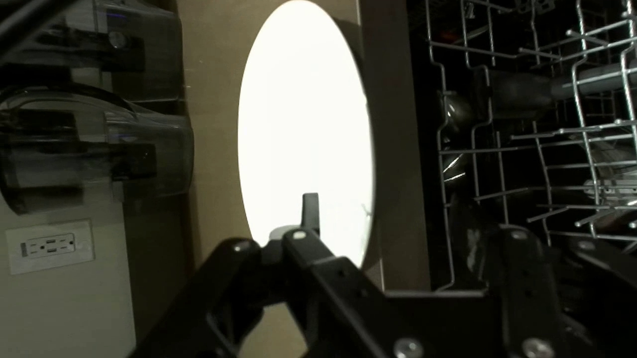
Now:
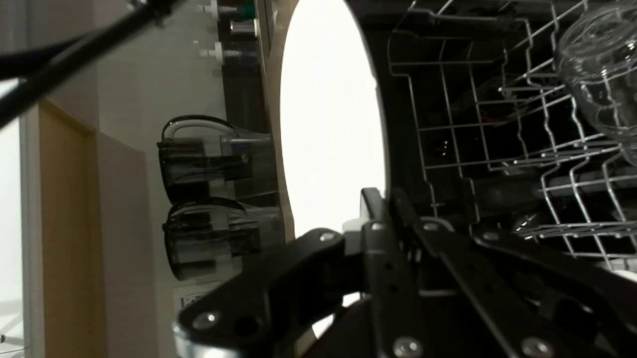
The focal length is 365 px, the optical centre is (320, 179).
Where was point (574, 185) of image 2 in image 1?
[625, 72]
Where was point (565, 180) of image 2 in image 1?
[604, 70]
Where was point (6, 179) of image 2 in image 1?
out of view
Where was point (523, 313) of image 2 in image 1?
on the gripper
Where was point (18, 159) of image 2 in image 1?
out of view
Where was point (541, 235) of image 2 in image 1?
[555, 144]
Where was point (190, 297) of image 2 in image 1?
[37, 242]
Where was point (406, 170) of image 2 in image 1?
[411, 42]
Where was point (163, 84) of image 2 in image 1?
out of view
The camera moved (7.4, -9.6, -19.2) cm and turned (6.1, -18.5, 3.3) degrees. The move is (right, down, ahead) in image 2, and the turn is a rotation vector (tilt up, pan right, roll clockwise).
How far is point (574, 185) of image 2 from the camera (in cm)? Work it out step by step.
Same point in image 1: (625, 72)
Lens distortion: small
Corrected for the turn = (625, 72) rotated by (-6.1, 18.5, -3.3) degrees = (882, 48)
Parallax in x = 882 - 574 = 308 px
Pixels from centre = 882 - 320 = 562 px
Depth = (focal length * move right - pixels from centre * move ahead) / parallax = (365 * 7.4 - 562 * (-19.2)) / 308 = (2701 - (-10790.4)) / 308 = 13491.4 / 308 = 43.8 cm
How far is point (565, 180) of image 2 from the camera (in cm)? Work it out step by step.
Same point in image 1: (604, 70)
Lens distortion: small
Corrected for the turn = (604, 70) rotated by (-6.1, 18.5, -3.3) degrees = (840, 50)
Parallax in x = 840 - 565 = 275 px
Pixels from centre = 840 - 320 = 520 px
Depth = (focal length * move right - pixels from centre * move ahead) / parallax = (365 * 7.4 - 520 * (-19.2)) / 275 = (2701 - (-9984)) / 275 = 12685 / 275 = 46.1 cm
